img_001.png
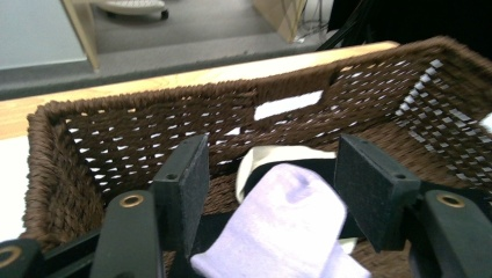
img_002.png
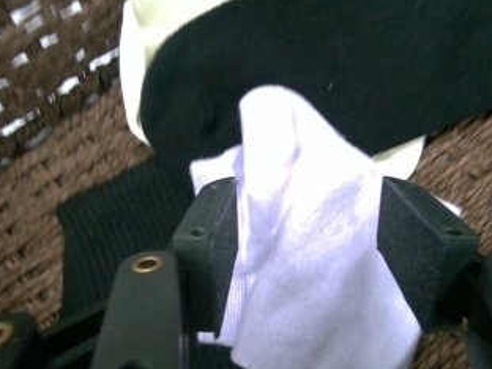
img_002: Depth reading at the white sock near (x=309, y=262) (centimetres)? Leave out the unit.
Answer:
10.1
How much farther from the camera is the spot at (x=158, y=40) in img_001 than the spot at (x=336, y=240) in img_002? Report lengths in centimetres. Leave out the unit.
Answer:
144.0
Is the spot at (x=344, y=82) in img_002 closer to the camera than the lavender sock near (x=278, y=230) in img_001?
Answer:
yep
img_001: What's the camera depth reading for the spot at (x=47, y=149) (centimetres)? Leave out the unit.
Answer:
13.4
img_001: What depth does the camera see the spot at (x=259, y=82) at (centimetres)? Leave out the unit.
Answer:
20.7
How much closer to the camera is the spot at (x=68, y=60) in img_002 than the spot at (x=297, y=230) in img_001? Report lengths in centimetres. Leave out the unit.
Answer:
5.1
